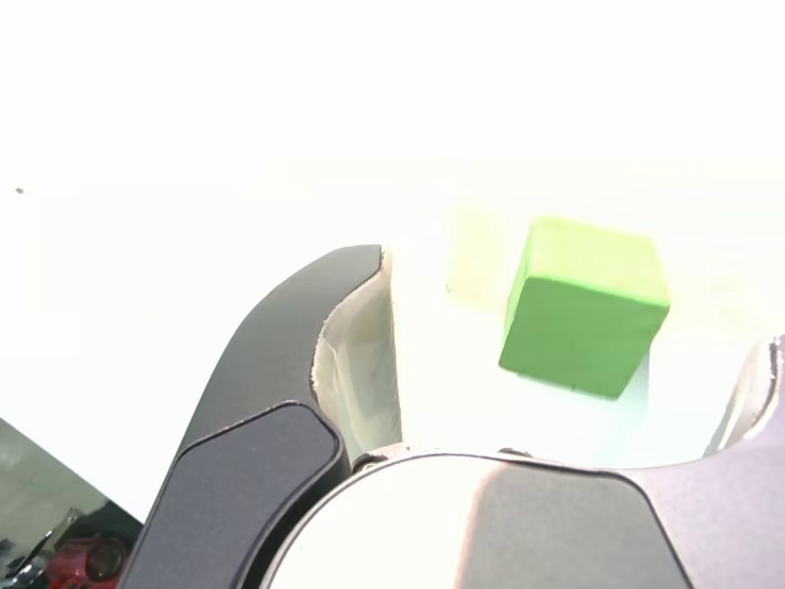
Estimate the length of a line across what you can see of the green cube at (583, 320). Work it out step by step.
Physical size ≈ 5.5 cm
Endpoints: (565, 387), (609, 230)
Size in pixels = √((609 − 565)² + (387 − 230)²) = 163 px
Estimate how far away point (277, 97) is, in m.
0.175
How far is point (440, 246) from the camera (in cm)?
19.0
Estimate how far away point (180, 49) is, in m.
0.175
